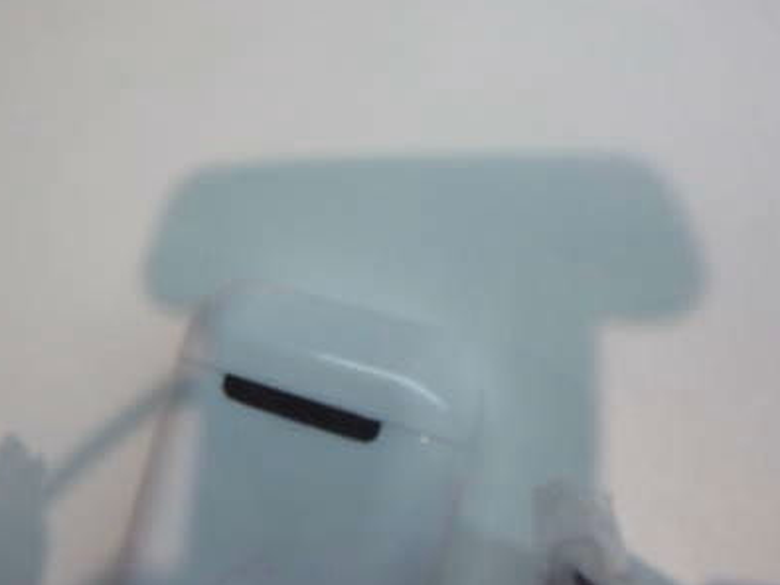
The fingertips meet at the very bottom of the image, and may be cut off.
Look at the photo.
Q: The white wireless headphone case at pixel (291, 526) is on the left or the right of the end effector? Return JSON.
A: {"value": "right"}
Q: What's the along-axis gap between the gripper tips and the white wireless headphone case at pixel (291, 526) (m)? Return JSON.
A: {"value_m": 0.020}
